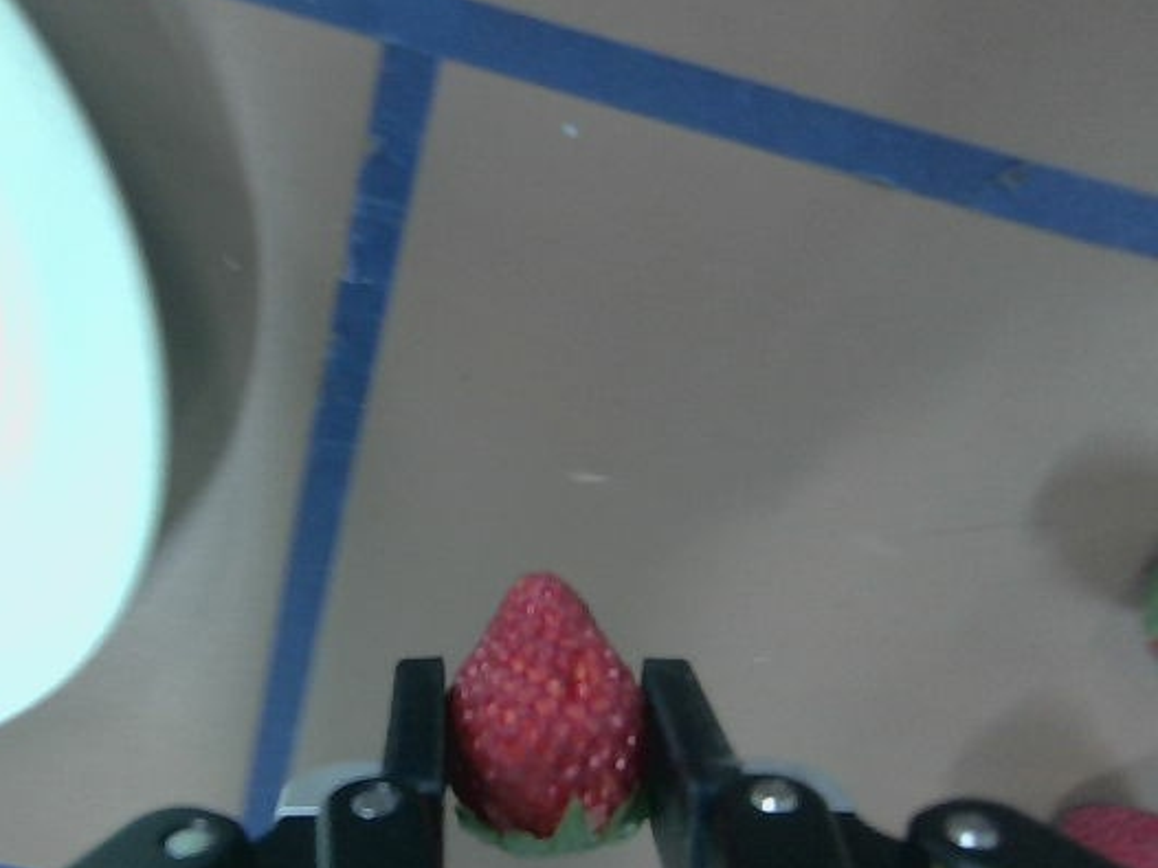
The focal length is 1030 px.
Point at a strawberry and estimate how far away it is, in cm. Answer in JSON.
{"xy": [546, 697], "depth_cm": 13.6}
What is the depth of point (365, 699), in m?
0.234
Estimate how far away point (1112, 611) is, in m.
0.207
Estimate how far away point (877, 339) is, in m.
0.183
